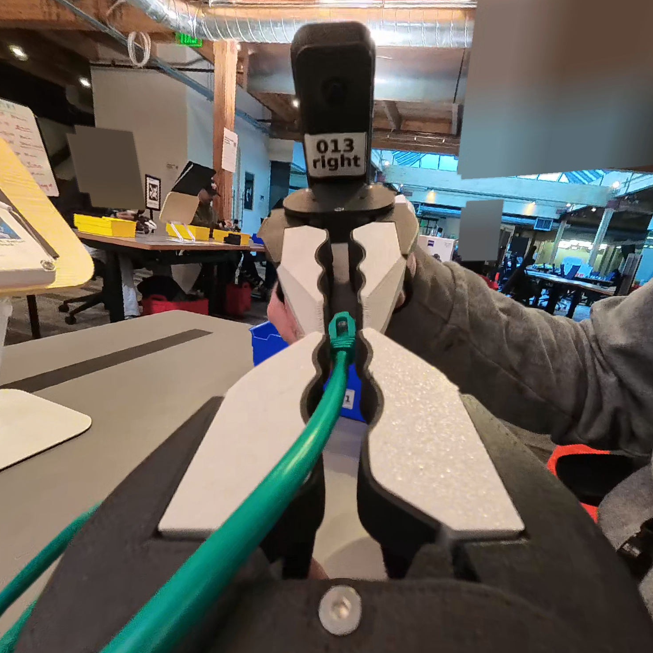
[INFO] distance from camera to the spot at [122, 439]: 39.5 cm
[INFO] distance from camera to the spot at [622, 442]: 32.1 cm
[INFO] distance from camera to the spot at [328, 489]: 34.8 cm
